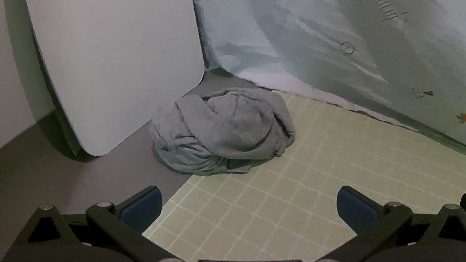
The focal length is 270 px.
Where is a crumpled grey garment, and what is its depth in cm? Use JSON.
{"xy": [223, 130], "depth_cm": 43.5}
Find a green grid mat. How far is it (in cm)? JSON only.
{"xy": [320, 180], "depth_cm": 43.4}
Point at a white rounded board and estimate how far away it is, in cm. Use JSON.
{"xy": [103, 9], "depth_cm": 39.6}
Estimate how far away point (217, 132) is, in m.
0.433
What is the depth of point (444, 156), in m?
0.477
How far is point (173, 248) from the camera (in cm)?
32.8
